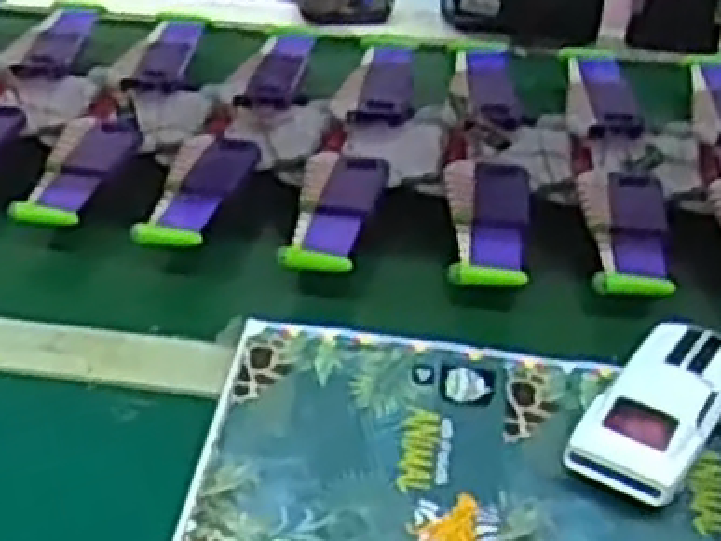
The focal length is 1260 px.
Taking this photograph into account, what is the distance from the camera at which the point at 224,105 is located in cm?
87.6

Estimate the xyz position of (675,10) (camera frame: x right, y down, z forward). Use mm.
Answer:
(255, -211, 1042)

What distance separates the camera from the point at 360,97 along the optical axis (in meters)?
0.89

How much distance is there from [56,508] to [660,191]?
0.44 m

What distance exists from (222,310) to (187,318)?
0.03m

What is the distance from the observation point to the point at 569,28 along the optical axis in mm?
1046

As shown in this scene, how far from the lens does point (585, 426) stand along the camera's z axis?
617mm

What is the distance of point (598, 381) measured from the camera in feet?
2.24

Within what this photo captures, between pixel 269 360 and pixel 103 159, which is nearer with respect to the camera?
pixel 269 360

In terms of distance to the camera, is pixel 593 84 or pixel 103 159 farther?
pixel 593 84

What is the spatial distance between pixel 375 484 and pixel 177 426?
0.11m

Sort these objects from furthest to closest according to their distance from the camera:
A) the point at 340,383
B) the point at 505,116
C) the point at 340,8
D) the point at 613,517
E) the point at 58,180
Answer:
the point at 340,8 > the point at 505,116 > the point at 58,180 > the point at 340,383 > the point at 613,517

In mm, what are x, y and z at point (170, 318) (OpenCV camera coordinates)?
(-122, 31, 802)

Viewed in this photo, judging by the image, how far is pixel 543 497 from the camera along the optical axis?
61.3 centimetres

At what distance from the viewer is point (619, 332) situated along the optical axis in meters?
0.76

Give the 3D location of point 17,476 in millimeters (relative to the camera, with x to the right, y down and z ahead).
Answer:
(-167, 100, 603)

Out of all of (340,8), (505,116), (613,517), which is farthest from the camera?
(340,8)

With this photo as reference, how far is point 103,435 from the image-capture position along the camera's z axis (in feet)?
2.07

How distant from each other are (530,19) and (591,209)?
0.982ft

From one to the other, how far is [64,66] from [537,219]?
35.9cm

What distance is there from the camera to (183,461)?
61.8cm

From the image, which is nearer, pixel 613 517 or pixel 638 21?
pixel 613 517

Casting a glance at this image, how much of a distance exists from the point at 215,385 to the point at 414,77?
36.0cm
